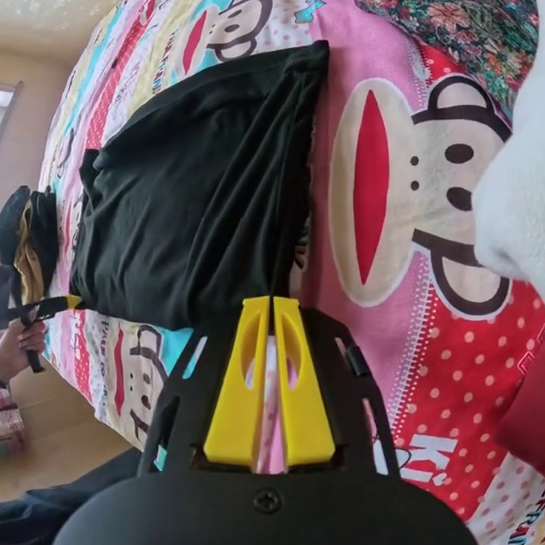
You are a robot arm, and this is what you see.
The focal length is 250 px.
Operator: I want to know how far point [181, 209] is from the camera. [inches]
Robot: 10.3
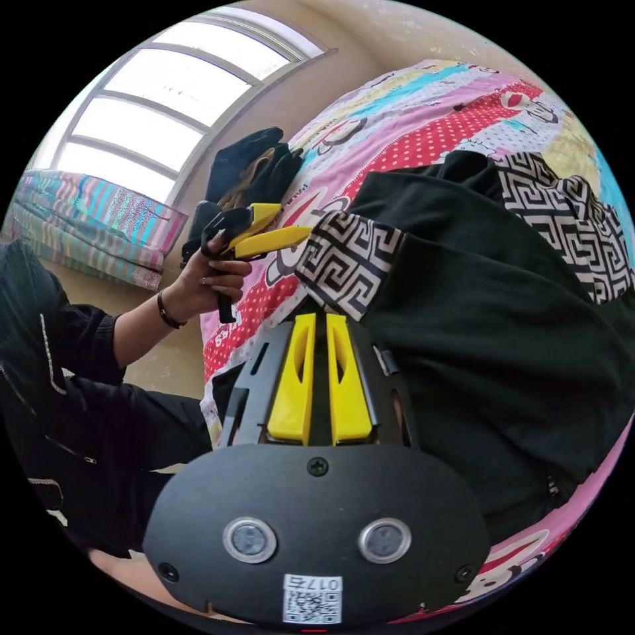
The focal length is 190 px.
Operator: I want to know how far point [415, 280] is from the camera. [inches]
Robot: 5.5
